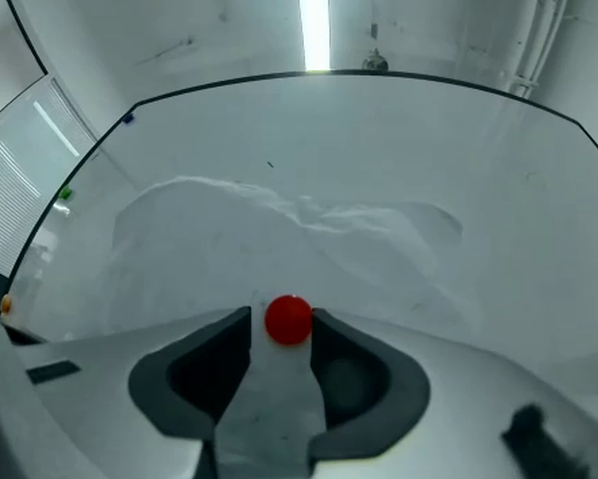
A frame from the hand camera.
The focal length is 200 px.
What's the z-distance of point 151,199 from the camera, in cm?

Depth: 18.6 centimetres.

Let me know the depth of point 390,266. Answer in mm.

Somewhere near 140 millimetres.

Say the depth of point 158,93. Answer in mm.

Close to 1818 millimetres.

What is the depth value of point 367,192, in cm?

Looks like 17.1 centimetres.

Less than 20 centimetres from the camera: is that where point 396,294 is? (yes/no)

yes

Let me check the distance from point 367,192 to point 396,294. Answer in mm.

Around 87 millimetres, point to point.

